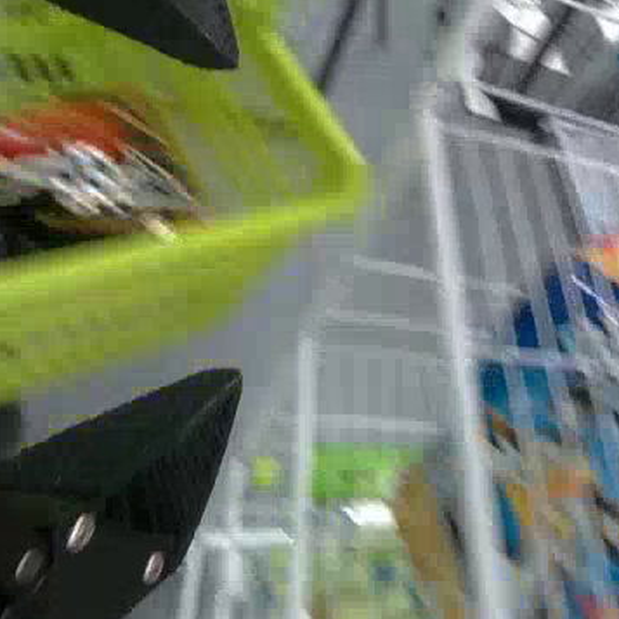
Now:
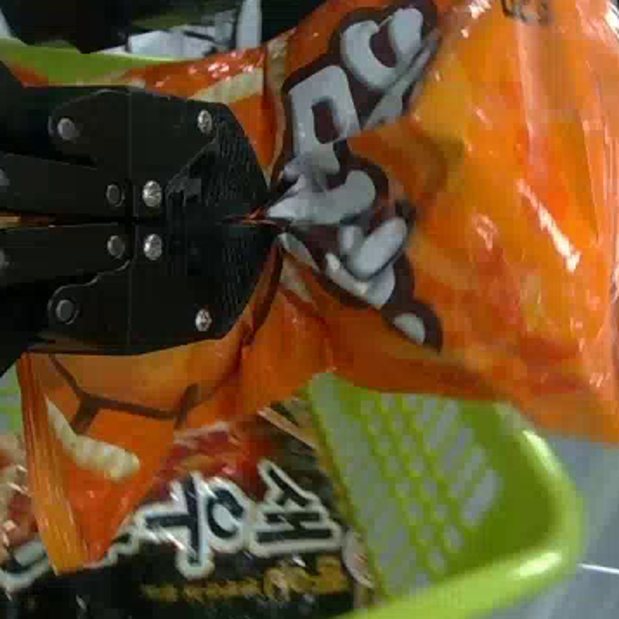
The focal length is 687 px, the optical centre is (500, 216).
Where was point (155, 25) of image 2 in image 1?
out of view
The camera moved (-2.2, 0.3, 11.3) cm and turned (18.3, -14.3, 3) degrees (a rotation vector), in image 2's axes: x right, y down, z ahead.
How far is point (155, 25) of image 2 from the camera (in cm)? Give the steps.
Match in image 1: out of view, so can't triangulate
Depth by eye ≈ 25.6 cm
